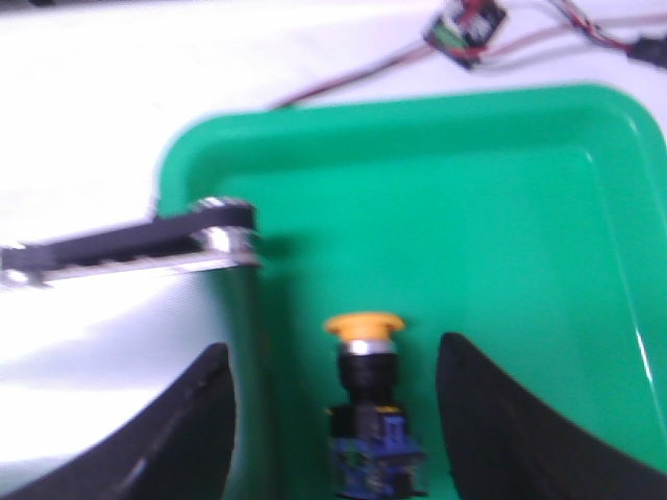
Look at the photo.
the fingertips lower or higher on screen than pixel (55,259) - Lower.
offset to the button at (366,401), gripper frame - Right by 13 mm, then down by 79 mm, then forward by 93 mm.
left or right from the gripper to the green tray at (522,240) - Right.
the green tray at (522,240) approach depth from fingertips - 173 mm.
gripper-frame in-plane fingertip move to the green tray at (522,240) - Right by 104 mm, then down by 32 mm.
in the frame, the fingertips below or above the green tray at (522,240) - Below.
